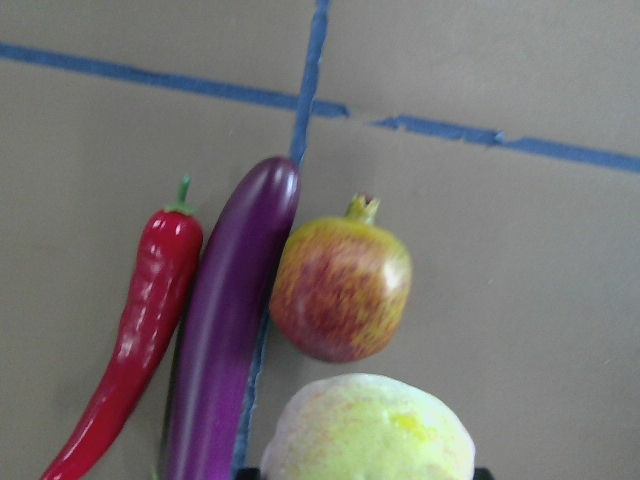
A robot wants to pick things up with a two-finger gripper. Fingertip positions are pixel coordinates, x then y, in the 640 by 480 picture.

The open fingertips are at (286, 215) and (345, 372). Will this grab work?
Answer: Yes

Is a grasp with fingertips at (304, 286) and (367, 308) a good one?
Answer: No

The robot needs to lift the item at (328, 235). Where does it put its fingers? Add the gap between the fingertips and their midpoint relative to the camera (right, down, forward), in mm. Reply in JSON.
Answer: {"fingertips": [[268, 331], [409, 239]], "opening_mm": 90, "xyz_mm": [10, 25, 247]}

